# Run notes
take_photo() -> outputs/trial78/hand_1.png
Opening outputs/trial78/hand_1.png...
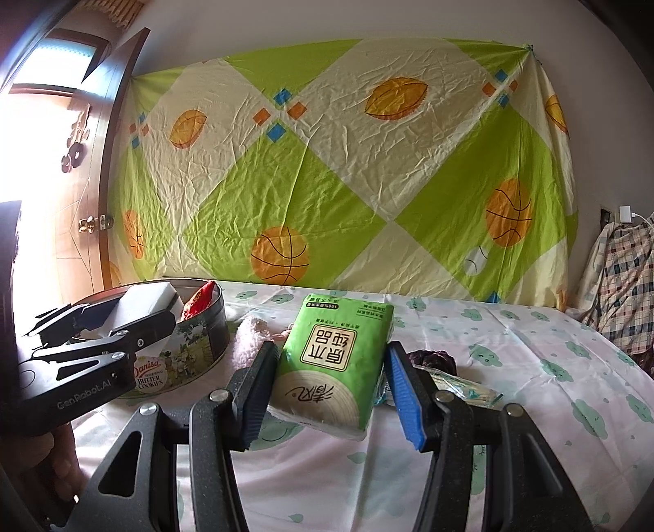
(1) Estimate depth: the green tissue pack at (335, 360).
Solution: ~10cm.
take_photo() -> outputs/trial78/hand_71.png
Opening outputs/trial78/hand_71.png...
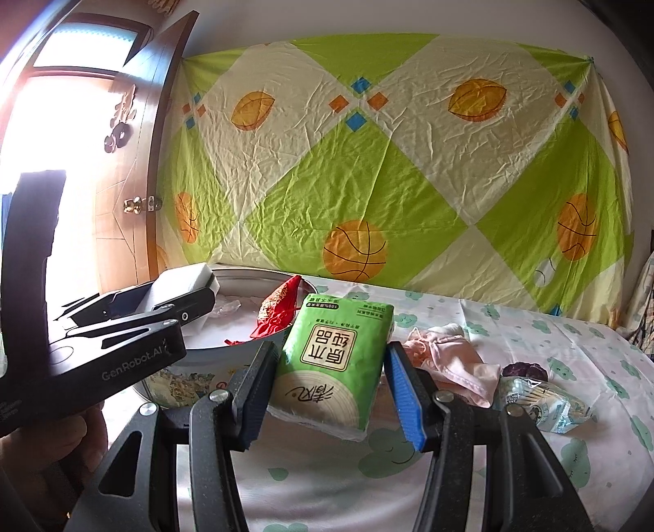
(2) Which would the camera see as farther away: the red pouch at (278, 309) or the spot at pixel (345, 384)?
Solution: The red pouch at (278, 309).
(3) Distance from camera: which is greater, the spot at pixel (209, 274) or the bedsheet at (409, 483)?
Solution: The spot at pixel (209, 274).
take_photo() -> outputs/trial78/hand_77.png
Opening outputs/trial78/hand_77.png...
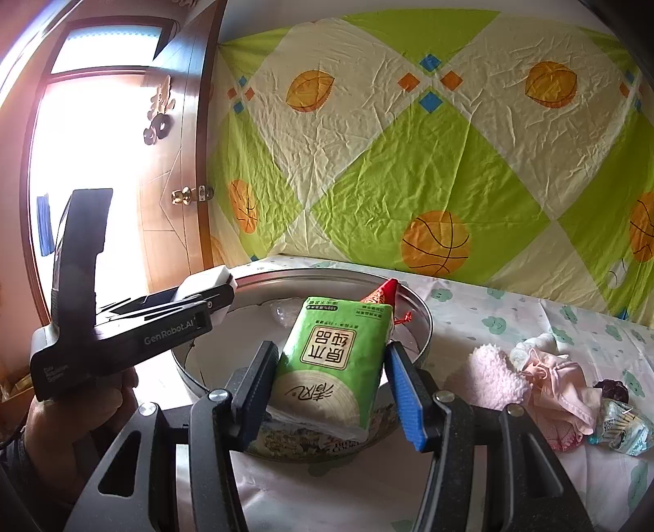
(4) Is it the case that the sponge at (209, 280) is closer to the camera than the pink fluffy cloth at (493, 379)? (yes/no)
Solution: No.
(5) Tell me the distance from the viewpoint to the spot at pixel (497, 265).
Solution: ~43cm.
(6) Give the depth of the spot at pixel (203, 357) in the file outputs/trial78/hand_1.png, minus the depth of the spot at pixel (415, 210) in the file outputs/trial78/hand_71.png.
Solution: -23cm.
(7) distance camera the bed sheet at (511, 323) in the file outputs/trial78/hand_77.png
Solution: ~32cm.
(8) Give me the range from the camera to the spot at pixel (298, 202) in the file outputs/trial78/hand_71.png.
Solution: ~56cm.
